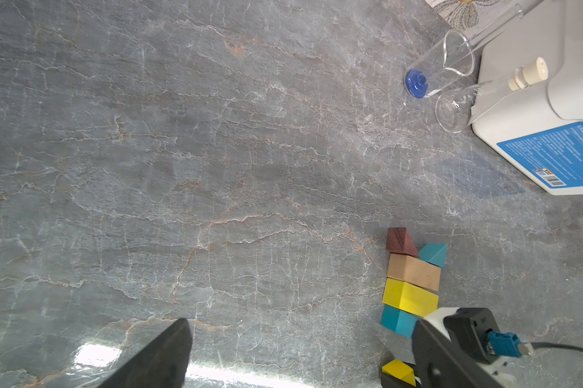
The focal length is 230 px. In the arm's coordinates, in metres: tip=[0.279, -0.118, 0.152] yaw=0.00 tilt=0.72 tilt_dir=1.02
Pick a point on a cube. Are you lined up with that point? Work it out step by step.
Cube: pixel (399, 371)
Where the gripper would land if lowered straight down: (237, 276)
Error right in the picture ≈ 0.178 m
Error up in the picture ≈ -0.107 m
Picture right, in the arm's axes = (cos(yaw), sin(yaw)) = (cos(0.00), sin(0.00)) = (1.000, 0.000)
Picture up, in the arm's axes = (-sin(yaw), cos(yaw)) = (0.000, 1.000)
Move = error right × picture right + error up × picture up = 0.178 × (1.000, 0.000) + (-0.107) × (0.000, 1.000) = (0.178, -0.107) m
Goal = tip + move = (0.279, -0.118) + (0.178, -0.107) = (0.457, -0.225) m
Distance to move = √(0.178² + (-0.107)²) = 0.208 m
Lined up (within 0.02 m)? 0.208 ≥ 0.02, so no
